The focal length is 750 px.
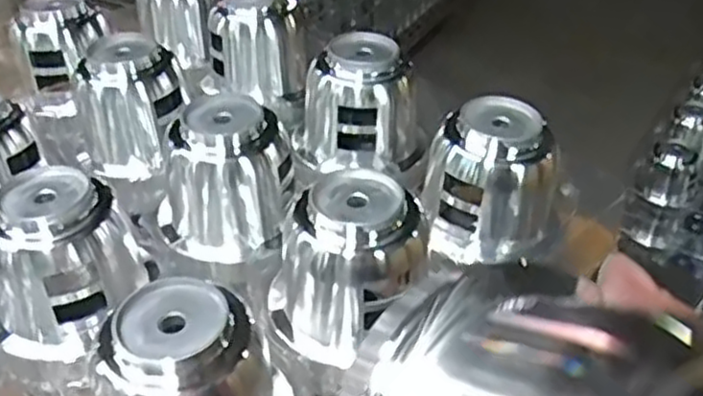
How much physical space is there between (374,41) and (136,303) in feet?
0.827

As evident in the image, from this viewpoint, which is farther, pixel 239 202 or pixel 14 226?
pixel 239 202

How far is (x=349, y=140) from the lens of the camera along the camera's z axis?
480 mm

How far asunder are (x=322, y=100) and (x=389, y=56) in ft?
0.169

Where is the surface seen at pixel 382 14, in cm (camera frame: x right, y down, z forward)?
(10.8, -64.5, 264.4)

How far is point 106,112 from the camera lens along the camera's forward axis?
1.590 ft

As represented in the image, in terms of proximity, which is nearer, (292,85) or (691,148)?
(292,85)

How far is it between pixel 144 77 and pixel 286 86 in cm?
11.6

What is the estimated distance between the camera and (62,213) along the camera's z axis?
1.189 ft

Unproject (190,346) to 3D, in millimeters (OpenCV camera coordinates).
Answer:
(-63, 59, 296)

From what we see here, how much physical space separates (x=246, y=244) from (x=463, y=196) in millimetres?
128

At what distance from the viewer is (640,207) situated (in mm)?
1154

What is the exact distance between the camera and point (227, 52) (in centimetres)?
54.8

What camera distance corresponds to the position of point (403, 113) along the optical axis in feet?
1.599

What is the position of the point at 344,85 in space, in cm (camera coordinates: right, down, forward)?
(-0.4, -7.0, 46.7)

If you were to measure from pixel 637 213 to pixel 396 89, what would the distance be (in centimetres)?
80.5

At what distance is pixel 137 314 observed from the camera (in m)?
0.301

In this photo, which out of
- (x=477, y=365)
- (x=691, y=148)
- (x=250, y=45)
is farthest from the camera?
(x=691, y=148)

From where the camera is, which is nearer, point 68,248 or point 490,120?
point 68,248

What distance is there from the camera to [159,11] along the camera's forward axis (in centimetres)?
60.9

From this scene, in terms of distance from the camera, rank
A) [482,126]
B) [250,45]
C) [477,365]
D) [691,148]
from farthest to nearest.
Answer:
[691,148] > [250,45] > [482,126] > [477,365]

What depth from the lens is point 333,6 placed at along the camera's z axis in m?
2.070

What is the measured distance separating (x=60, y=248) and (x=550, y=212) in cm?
27.5
